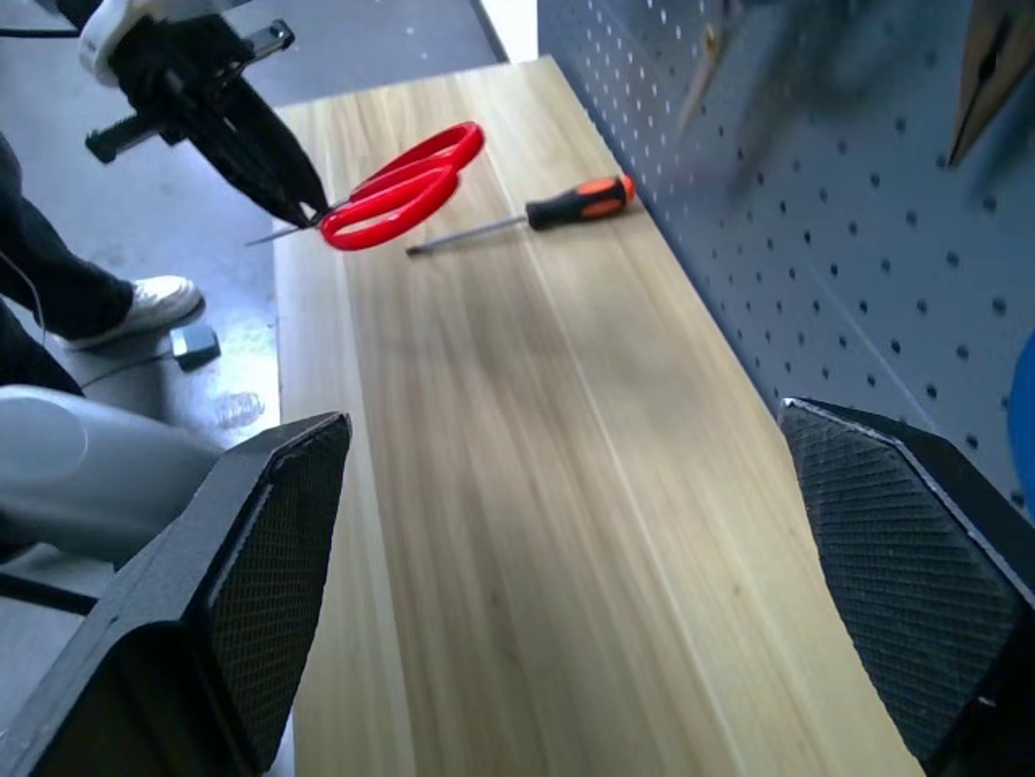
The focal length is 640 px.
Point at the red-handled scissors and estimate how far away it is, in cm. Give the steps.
Location: (414, 185)
Edges: (330, 244), (484, 138)
Span in the image = sqrt((484 - 330)**2 + (244 - 138)**2) = 187 px
Real span ~ 9.5 cm
Distance from the camera = focal length * real span / span in the image = 640 * 9.5 / 187 = 32.5 cm
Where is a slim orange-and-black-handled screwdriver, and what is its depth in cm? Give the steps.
Location: (602, 198)
Edges: (428, 241), (634, 190)
Span in the image = sqrt((634 - 428)**2 + (241 - 190)**2) = 212 px
Real span ~ 16.1 cm
Distance from the camera = focal length * real span / span in the image = 640 * 16.1 / 212 = 48.6 cm
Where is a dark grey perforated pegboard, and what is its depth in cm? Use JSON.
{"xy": [864, 274], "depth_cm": 27.4}
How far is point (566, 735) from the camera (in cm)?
28.2
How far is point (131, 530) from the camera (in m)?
0.40
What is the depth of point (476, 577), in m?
0.33
